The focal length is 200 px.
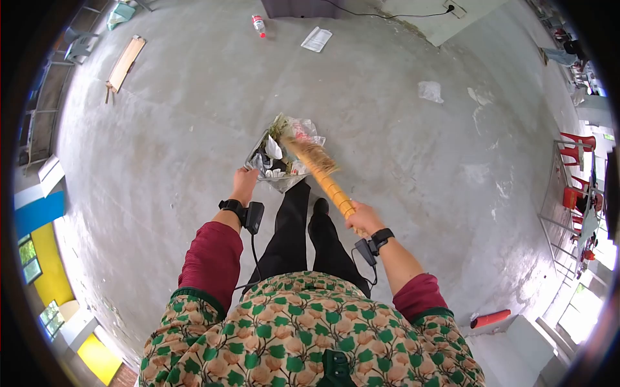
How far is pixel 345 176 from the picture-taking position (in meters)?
1.145

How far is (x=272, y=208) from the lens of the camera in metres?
1.057

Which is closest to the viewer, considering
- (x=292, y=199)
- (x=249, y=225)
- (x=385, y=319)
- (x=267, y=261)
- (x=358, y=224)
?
(x=385, y=319)

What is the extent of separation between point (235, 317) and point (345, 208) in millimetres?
434

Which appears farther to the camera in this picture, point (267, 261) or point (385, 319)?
point (267, 261)

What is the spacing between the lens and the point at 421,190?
117.8 cm

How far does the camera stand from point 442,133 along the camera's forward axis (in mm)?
1112

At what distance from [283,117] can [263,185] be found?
37.4cm

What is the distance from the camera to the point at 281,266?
529 mm

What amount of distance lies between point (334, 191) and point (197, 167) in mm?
966

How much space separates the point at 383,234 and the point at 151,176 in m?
1.582

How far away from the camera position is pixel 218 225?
0.332 meters

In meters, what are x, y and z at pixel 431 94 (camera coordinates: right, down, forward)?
(0.724, -0.659, 0.991)

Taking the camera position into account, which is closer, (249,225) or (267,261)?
(249,225)

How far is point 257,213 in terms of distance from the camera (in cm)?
42.2

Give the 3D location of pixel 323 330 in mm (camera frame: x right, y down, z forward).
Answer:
(7, 147, 184)

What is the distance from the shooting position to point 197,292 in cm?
20.4

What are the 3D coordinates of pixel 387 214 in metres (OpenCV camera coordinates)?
(0.446, 0.111, 1.210)

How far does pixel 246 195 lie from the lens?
1.490 ft

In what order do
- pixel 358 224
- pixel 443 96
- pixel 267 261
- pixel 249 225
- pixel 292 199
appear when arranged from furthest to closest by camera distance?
1. pixel 443 96
2. pixel 292 199
3. pixel 267 261
4. pixel 358 224
5. pixel 249 225

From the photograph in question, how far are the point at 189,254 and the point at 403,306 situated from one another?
384mm

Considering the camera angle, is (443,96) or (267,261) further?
(443,96)

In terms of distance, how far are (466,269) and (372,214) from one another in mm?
1572
